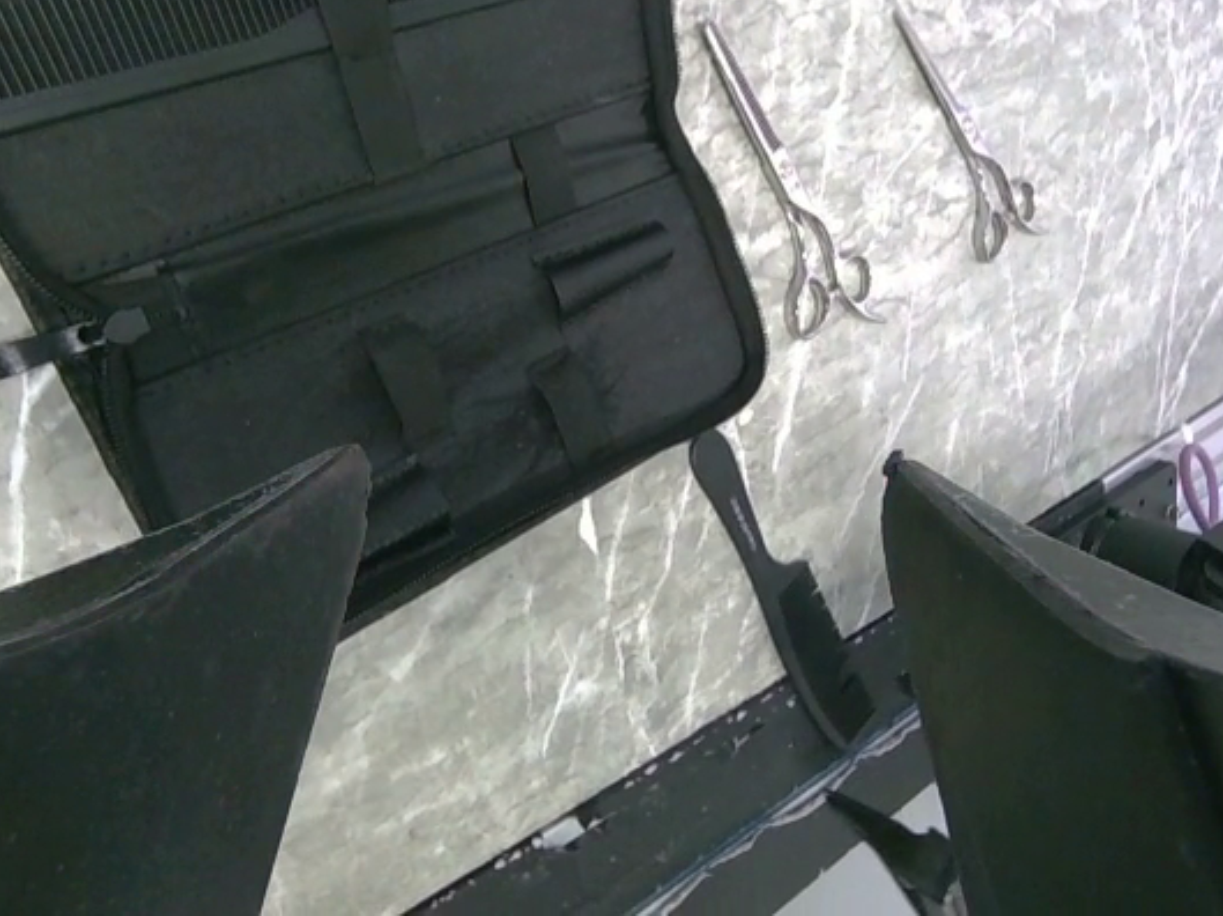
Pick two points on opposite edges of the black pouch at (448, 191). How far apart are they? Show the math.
Physical size ≈ 21.7 cm
Edge pixels: (24, 299), (681, 133)
Size in pixels = √((681 − 24)² + (299 − 133)²) = 678 px
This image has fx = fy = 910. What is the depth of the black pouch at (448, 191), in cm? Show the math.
Distance from the camera = focal length × physical size ÷ size in pixels = 910 × 21.7 ÷ 678 = 29.1 cm
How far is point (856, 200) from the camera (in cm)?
42.1
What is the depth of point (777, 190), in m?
0.389
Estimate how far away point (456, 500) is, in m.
0.291
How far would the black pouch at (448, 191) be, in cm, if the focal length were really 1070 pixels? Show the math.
Distance from the camera = focal length × physical size ÷ size in pixels = 1070 × 21.7 ÷ 678 = 34.2 cm
